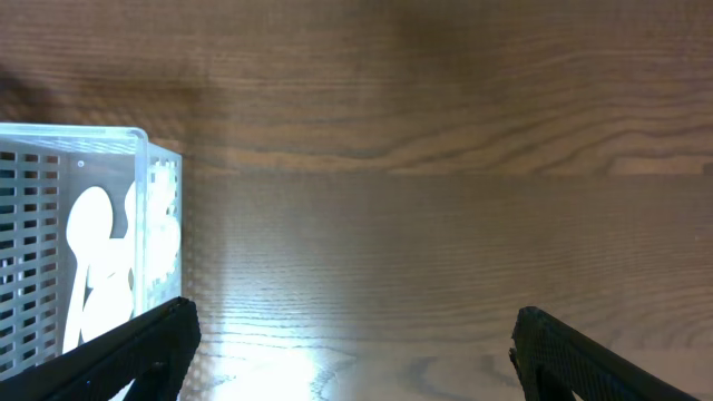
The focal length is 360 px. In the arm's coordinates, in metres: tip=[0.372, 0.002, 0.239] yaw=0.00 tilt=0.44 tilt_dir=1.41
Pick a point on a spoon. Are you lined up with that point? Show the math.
Spoon: pixel (90, 221)
Going straight down, the gripper lands at: (334, 237)
Gap right in the picture ≈ -0.222 m
Gap up in the picture ≈ 0.015 m
Picture right, in the arm's axes = (cos(yaw), sin(yaw)) = (cos(0.00), sin(0.00)) = (1.000, 0.000)
Picture up, in the arm's axes = (-sin(yaw), cos(yaw)) = (0.000, 1.000)
Move = gap right × picture right + gap up × picture up = -0.222 × (1.000, 0.000) + 0.015 × (0.000, 1.000) = (-0.222, 0.015) m
New position = tip + move = (0.372, 0.002) + (-0.222, 0.015) = (0.150, 0.017) m
Length of the move = √((-0.222)² + 0.015²) = 0.223 m
Lined up (within 0.02 m)? 0.223 ≥ 0.02, so no
